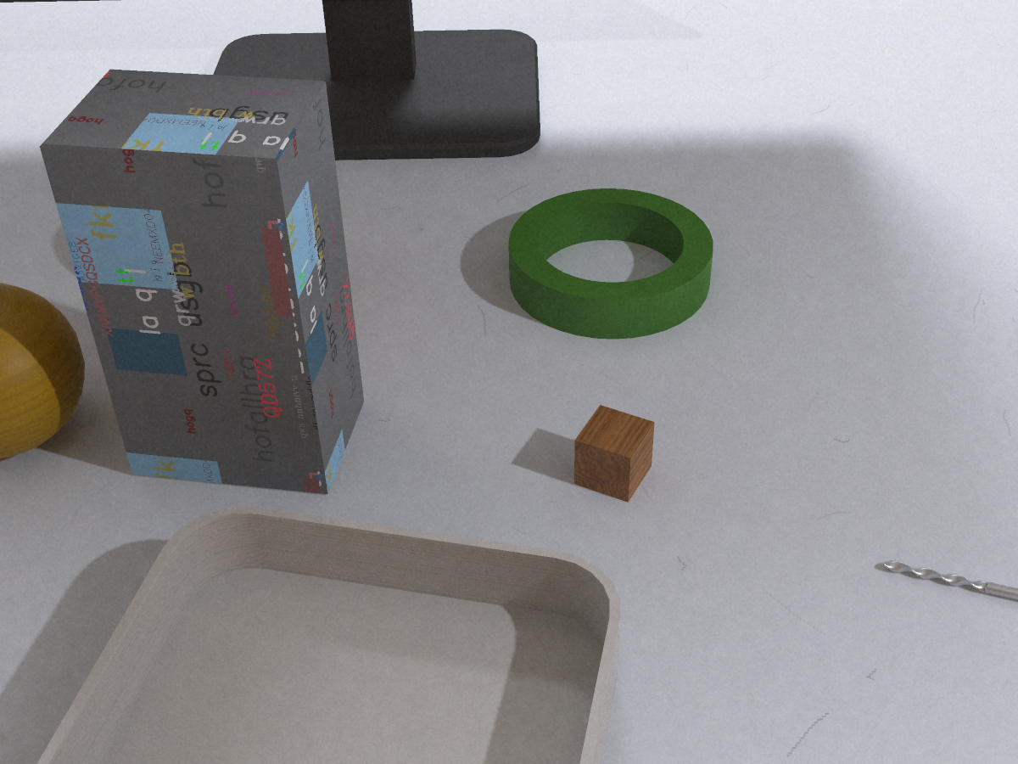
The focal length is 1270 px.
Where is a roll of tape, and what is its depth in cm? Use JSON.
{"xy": [608, 300], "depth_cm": 62.3}
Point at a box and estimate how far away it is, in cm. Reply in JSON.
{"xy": [214, 272], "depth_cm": 48.8}
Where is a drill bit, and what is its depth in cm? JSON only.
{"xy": [954, 580], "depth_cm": 50.6}
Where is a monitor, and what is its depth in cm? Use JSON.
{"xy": [404, 81], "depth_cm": 84.4}
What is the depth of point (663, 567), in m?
0.519
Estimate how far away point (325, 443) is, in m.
0.544
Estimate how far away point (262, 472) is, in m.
0.553
